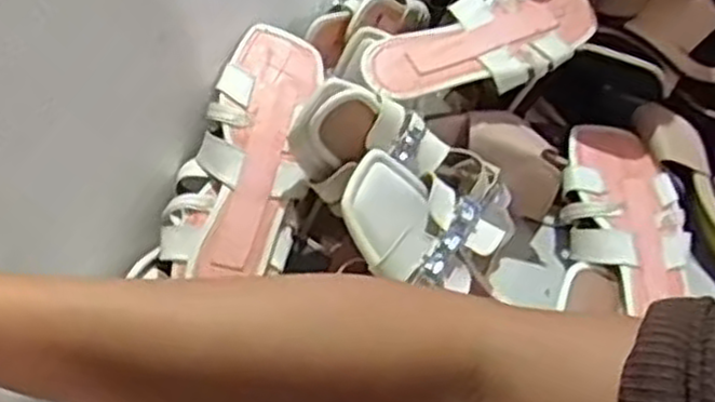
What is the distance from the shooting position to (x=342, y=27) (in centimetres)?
70.3

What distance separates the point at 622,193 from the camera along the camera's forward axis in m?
0.721

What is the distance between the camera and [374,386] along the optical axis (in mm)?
294

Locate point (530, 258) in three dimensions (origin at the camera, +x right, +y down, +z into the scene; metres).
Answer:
(0.158, 0.053, 0.769)

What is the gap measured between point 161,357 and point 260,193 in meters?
0.359

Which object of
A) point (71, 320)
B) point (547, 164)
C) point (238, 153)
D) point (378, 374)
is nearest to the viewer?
point (71, 320)

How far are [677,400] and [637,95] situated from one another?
1.906 feet

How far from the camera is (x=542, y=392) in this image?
288mm

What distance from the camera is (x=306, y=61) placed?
670 millimetres

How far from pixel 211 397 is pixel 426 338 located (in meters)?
0.079

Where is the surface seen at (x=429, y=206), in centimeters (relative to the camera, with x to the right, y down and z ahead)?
(5.6, 0.5, 64.8)

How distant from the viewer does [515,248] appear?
774 mm

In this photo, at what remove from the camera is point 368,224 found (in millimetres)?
600

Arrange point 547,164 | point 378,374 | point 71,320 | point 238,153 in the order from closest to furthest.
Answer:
point 71,320 → point 378,374 → point 238,153 → point 547,164

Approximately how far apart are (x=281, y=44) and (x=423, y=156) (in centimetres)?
14.7

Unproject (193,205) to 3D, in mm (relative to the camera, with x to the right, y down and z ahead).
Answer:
(-128, 4, 635)

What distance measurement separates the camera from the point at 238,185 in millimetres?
631

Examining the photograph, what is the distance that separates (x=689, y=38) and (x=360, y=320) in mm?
550

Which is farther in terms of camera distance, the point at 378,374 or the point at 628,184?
the point at 628,184

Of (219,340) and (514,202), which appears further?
(514,202)

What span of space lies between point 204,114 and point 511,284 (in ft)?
1.016

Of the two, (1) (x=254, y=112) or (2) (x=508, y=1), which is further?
(2) (x=508, y=1)

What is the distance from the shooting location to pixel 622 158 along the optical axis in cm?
75.0
